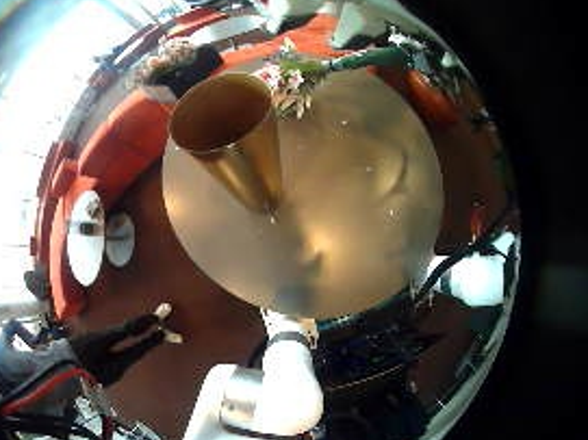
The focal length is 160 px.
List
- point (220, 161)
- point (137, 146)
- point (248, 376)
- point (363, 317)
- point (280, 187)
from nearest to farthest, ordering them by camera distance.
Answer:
1. point (220, 161)
2. point (248, 376)
3. point (280, 187)
4. point (363, 317)
5. point (137, 146)

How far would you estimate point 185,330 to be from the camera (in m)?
0.958

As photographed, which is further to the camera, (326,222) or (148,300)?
(148,300)

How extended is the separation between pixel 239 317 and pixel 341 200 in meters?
1.102

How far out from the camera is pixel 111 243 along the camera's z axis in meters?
0.980

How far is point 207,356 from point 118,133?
6.636 feet

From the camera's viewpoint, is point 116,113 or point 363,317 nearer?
point 363,317

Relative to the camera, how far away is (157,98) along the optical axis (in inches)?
21.83

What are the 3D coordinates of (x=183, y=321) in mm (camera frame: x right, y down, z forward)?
(-860, 872, 970)

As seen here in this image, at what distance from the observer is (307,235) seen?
39.0cm

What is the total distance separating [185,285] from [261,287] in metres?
1.085

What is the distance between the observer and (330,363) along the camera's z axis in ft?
1.322

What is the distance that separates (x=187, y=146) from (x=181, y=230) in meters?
0.315

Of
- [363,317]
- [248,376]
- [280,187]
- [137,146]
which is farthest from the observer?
[137,146]

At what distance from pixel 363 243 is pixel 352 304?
0.476 ft

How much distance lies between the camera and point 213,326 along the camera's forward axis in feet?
3.265

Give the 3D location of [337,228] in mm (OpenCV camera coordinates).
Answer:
(102, 19, 396)

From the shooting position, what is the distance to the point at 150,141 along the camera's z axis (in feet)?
3.164

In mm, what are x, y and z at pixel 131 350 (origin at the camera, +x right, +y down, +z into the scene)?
(-978, 883, 476)

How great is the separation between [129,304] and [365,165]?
211.4 cm

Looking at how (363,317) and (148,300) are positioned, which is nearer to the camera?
(363,317)

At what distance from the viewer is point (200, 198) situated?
1.274 ft

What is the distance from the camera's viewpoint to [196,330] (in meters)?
0.971
